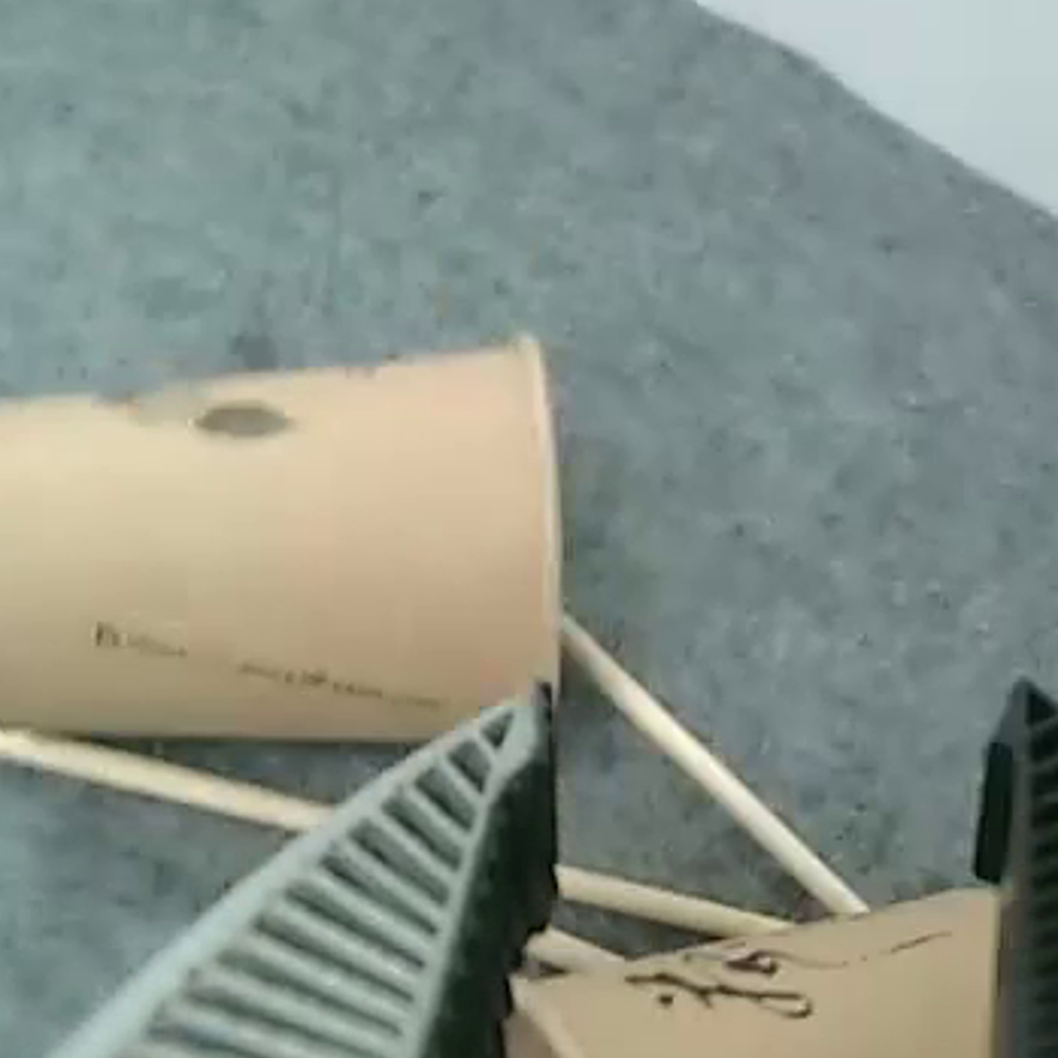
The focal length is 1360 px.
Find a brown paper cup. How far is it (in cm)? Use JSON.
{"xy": [301, 556], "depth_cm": 20.8}
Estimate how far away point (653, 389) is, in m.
0.318
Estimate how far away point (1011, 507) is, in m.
0.336
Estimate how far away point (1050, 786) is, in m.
0.113
